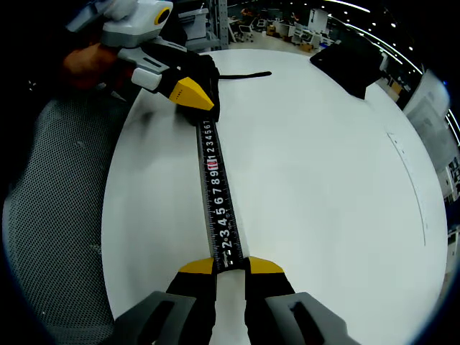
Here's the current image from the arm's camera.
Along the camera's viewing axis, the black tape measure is 5 inches out.
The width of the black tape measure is 1 inch.
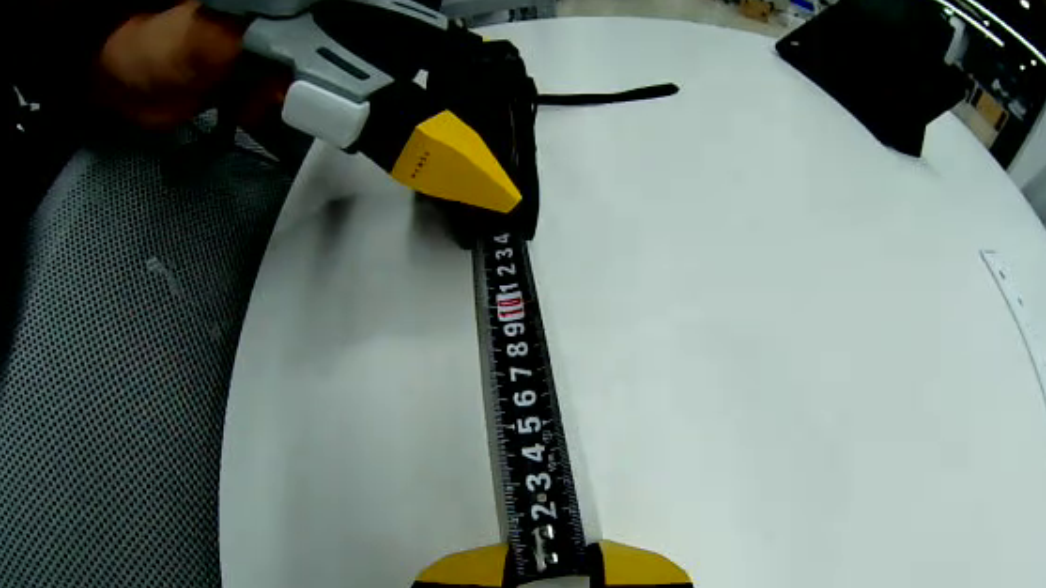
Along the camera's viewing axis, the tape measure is 5 inches out.
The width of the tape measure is 1 inch.
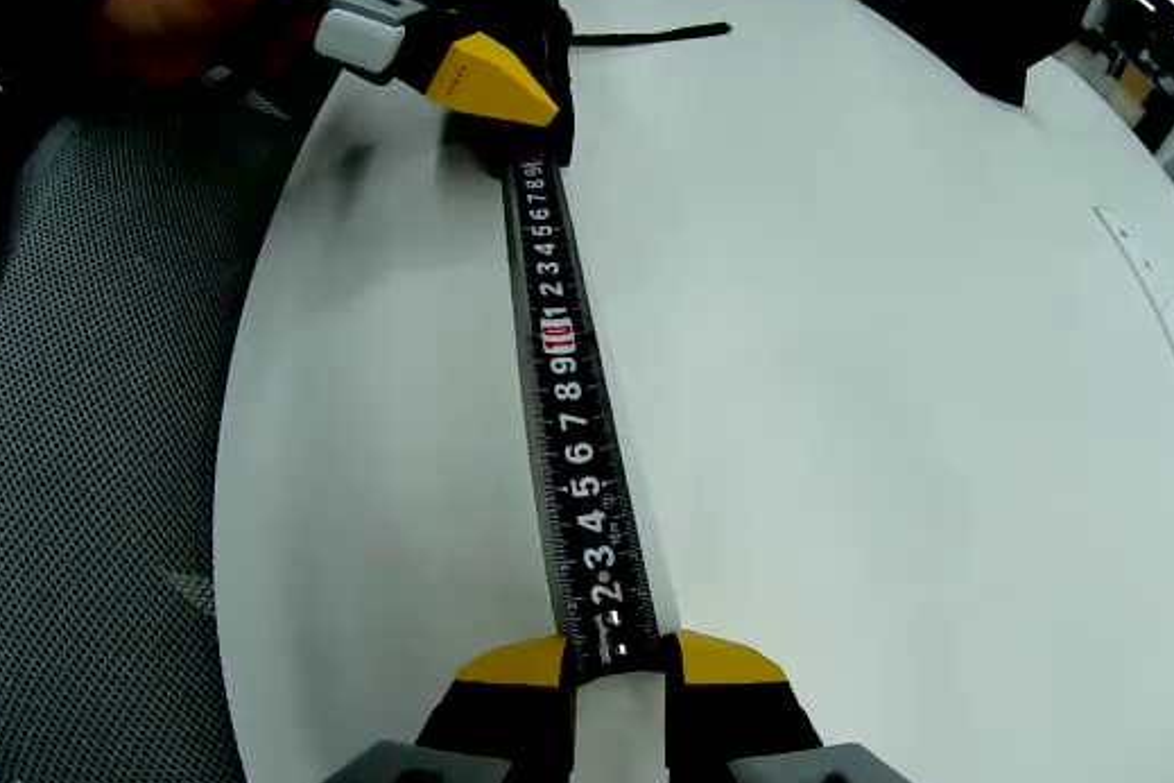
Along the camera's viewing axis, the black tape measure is 5 inches out.
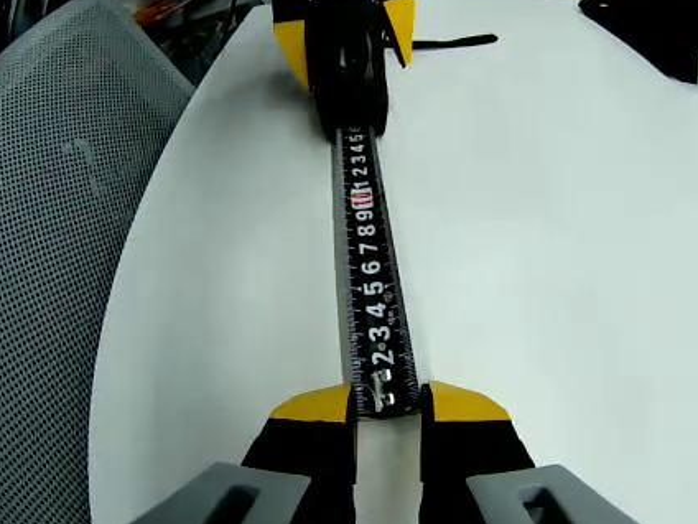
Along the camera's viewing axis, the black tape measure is 5 inches out.
